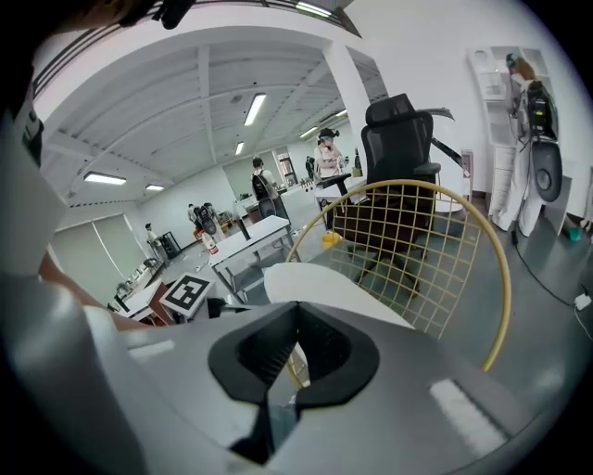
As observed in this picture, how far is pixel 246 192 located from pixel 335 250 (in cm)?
512.9

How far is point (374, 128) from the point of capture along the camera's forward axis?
75.0cm

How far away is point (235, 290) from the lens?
1079 millimetres

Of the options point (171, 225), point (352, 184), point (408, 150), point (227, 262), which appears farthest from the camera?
point (171, 225)

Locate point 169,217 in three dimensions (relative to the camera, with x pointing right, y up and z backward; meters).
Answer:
(-4.997, 0.764, -4.225)

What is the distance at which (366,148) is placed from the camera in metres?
0.863

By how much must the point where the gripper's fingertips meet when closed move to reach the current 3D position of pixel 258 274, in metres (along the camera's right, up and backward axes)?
(-0.357, -0.273, -1.088)

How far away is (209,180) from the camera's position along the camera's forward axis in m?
4.637

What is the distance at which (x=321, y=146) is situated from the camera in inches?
68.70

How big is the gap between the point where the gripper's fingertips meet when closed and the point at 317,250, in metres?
1.900

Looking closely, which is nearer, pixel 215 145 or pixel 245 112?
pixel 245 112

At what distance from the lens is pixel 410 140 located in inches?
23.30

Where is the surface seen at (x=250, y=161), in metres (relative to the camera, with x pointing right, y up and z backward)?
(-1.946, 3.033, -5.066)

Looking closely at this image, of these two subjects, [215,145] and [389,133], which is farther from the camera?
[215,145]

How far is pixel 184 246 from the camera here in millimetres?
4708

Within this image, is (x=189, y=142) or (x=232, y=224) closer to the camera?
(x=189, y=142)

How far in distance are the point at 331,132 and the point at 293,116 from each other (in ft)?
9.627

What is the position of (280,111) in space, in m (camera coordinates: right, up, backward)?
(-0.493, 3.286, -2.929)

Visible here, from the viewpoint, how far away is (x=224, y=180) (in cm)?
488.1

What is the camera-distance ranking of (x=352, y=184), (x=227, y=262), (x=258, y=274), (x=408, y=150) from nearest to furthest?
(x=408, y=150), (x=227, y=262), (x=258, y=274), (x=352, y=184)

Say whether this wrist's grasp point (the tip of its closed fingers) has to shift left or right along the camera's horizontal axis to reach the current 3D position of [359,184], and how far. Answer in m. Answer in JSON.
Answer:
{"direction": "right", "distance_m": 0.686}

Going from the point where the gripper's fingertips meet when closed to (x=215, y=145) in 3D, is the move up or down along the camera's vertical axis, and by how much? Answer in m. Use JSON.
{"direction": "up", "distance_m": 2.820}

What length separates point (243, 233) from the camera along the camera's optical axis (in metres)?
1.015

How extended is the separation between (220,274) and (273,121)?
438.5cm

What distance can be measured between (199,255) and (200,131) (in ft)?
10.338

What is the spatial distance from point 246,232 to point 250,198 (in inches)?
195.82

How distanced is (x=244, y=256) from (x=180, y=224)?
5.479 meters
